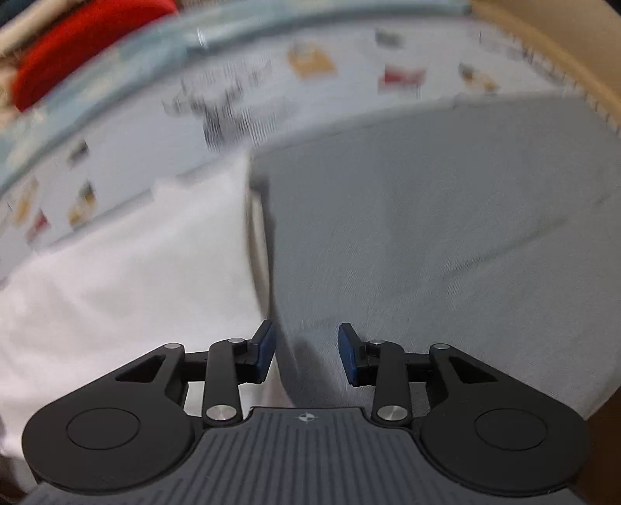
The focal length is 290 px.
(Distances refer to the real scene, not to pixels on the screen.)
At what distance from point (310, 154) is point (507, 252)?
0.211 metres

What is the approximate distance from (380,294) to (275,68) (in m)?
0.387

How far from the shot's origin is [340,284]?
0.216 metres

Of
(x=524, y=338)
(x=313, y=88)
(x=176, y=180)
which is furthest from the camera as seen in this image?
(x=313, y=88)

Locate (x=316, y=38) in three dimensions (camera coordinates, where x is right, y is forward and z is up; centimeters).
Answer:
(1.6, 43.2, 42.3)

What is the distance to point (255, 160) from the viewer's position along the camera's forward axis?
290 millimetres

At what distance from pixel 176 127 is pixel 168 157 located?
0.065 m

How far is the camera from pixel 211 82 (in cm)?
39.8

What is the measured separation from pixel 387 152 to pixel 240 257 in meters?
0.176

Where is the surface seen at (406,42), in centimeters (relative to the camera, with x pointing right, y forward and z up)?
(17.8, 39.5, 39.7)

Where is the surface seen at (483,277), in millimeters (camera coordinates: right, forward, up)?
(139, 201, -12)

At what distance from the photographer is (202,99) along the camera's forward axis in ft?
1.234

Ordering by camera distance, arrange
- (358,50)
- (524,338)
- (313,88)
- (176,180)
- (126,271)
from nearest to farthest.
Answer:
(524,338), (126,271), (176,180), (313,88), (358,50)

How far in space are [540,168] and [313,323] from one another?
30.4 centimetres

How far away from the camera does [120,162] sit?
34.1 centimetres

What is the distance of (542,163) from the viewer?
0.244 m

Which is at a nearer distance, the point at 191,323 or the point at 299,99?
the point at 191,323

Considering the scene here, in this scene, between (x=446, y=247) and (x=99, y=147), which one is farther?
(x=99, y=147)

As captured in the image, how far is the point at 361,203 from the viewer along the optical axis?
24.6 centimetres

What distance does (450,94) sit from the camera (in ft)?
1.021

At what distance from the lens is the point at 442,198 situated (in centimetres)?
23.9

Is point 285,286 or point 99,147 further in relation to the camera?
point 99,147

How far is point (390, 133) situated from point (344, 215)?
121 millimetres
